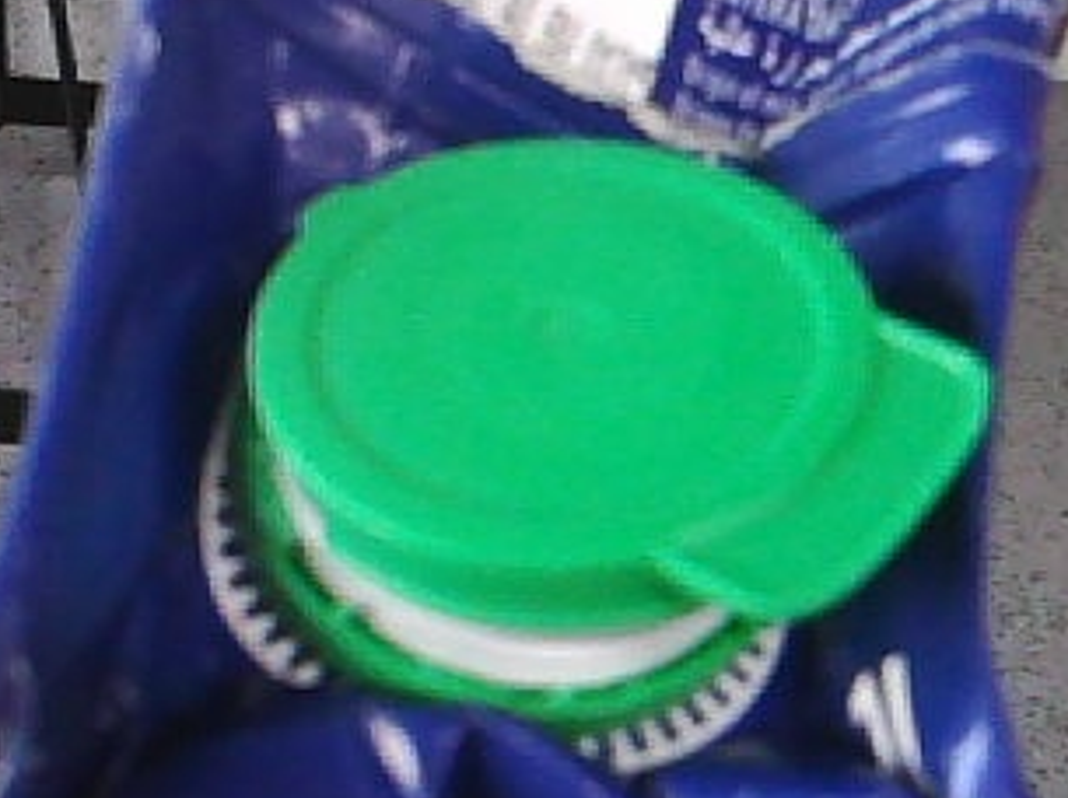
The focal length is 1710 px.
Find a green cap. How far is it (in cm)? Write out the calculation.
Pixel: (586, 386)
Edges: (253, 386), (985, 386)
Size in pixels = 985 - 253 = 732 px
Actual size ≈ 3.2 cm
Depth = focal length × actual size / size in pixels = 1710 × 3.2 / 732 = 7.5 cm
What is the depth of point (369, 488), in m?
0.069
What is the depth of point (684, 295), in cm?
7.6
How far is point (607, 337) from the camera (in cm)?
7.4
